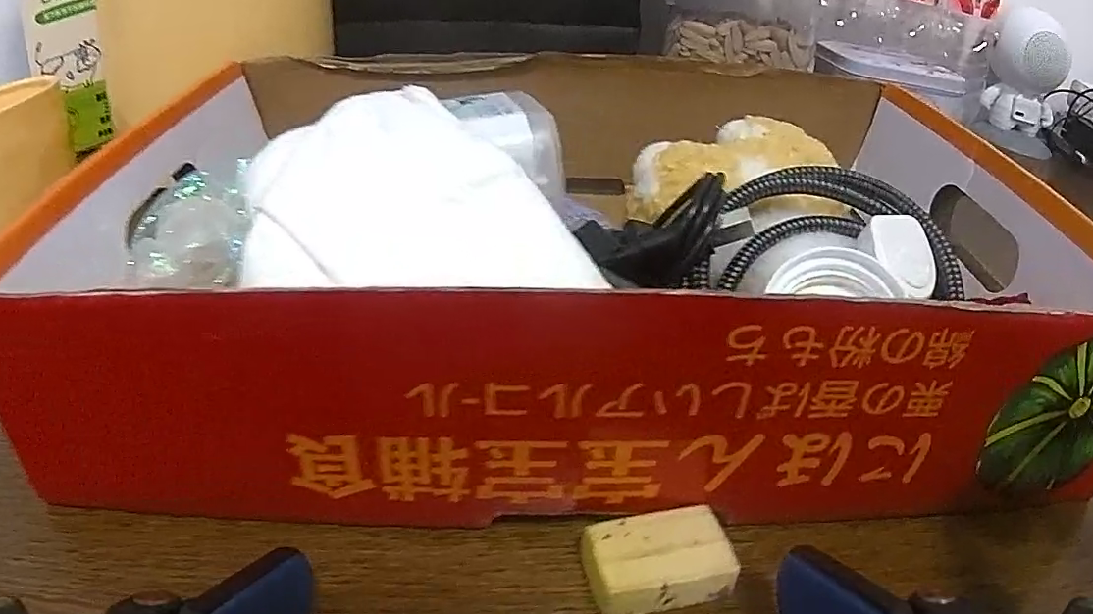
[request] Scanning the photo from its right edge to its left, does the centre come before or after the yellow plush toy?
[reply] after
[request] Turn the image a quarter turn counterclockwise. Which of the yellow plush toy or the small pale yellow rectangular block near [661, 560] would then be further left?
[reply] the yellow plush toy
[request] Which way should the gripper drift, left or right, to steer clear of the red-and-orange cardboard box near [345, 405]?
[reply] right
